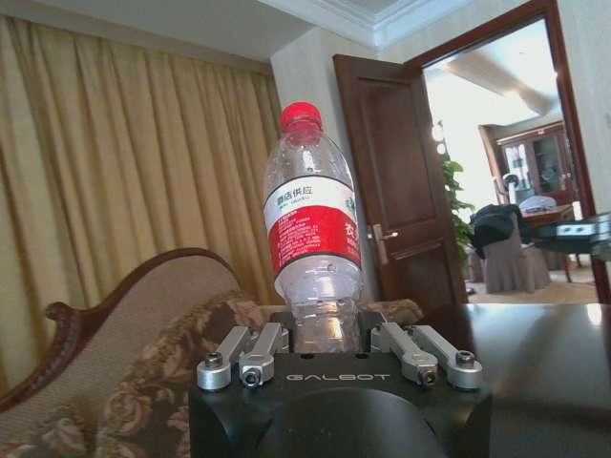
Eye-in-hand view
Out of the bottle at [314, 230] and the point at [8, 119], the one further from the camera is the point at [8, 119].
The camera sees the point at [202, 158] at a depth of 2.53 m.
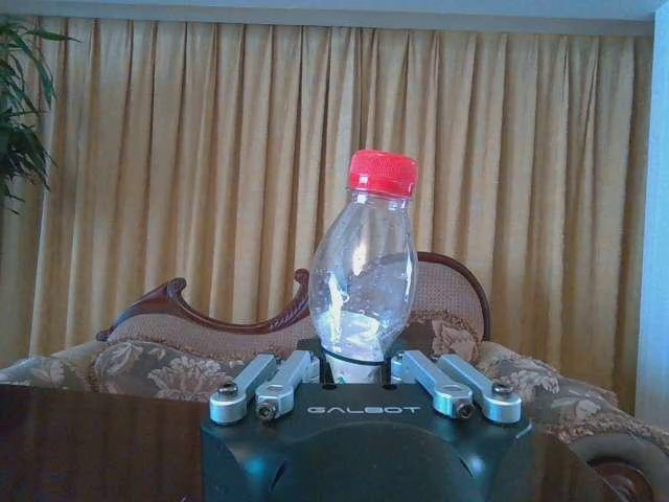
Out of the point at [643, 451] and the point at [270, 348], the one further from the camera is the point at [270, 348].
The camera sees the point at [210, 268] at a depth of 2.37 m.
